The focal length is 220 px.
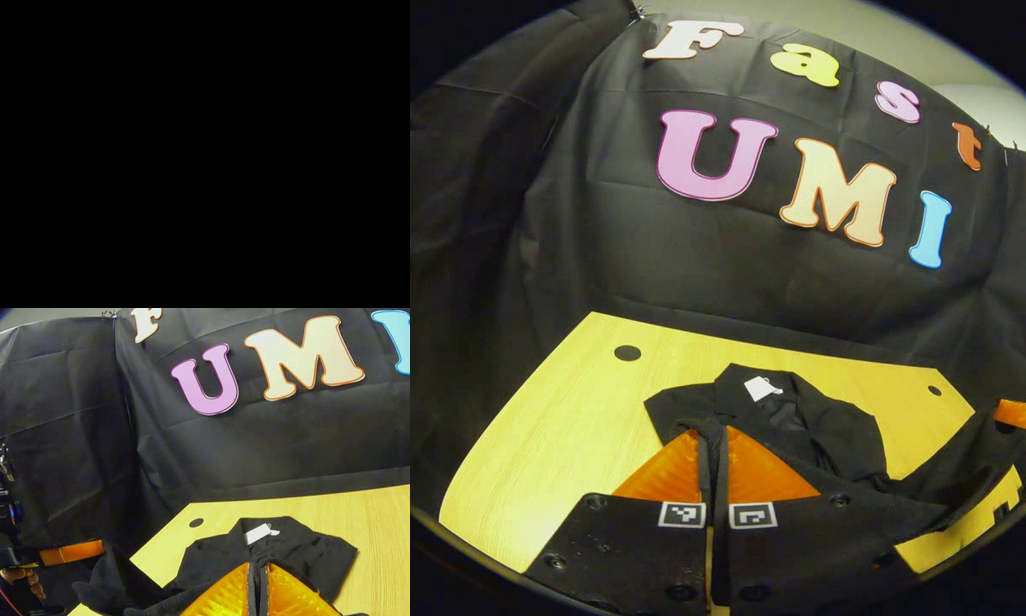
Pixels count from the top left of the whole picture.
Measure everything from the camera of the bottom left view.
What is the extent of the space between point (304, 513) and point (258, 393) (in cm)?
51.7

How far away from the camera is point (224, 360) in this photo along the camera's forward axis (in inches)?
31.20

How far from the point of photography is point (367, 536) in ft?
1.122

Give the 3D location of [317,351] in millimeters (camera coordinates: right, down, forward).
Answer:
(350, -449, 594)

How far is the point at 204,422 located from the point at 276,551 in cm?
68.7

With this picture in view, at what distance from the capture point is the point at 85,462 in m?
0.903

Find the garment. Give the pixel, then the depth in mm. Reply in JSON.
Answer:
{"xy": [315, 555], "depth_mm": 354}

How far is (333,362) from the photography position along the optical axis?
57.9 cm

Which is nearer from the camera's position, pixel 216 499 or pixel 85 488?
pixel 85 488

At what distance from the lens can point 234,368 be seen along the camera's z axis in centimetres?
78.3

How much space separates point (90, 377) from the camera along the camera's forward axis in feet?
3.062

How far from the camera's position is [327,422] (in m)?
0.672

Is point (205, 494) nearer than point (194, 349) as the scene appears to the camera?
No

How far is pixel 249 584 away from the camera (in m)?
0.101

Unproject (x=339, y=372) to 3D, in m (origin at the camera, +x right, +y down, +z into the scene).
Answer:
(0.422, -0.363, 0.578)

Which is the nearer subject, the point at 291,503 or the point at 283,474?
the point at 291,503

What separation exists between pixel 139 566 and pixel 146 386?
2.994 ft

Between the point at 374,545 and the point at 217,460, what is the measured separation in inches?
29.71
